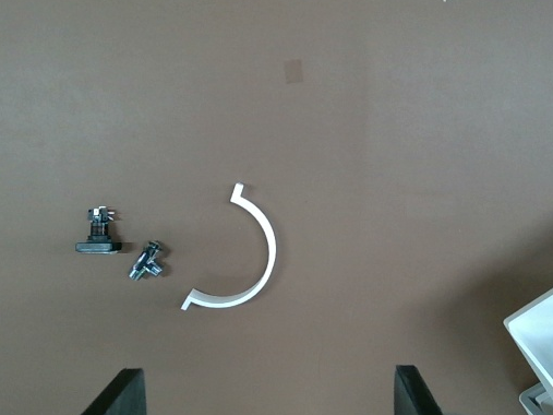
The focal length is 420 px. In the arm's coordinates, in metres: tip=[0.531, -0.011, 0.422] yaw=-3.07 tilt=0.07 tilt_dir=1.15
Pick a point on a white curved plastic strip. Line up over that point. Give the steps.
White curved plastic strip: at (214, 301)
Where the gripper would land: (301, 215)
Error right in the image ≈ -0.126 m
Error up in the image ≈ -0.119 m
Image right, in the arm's axes = (cos(yaw), sin(yaw)) = (cos(-3.07), sin(-3.07)) = (-0.997, -0.072)
Image up, in the arm's axes = (-sin(yaw), cos(yaw)) = (0.072, -0.997)
Move = error right × image right + error up × image up = -0.126 × (-0.997, -0.072) + (-0.119) × (0.072, -0.997) = (0.117, 0.128) m
Goal = tip + move = (0.531, -0.011) + (0.117, 0.128) = (0.648, 0.117) m
Length of the move = √(0.117² + 0.128²) = 0.173 m
Lined up before moving (within 0.02 m)? 0.173 ≥ 0.02, so no
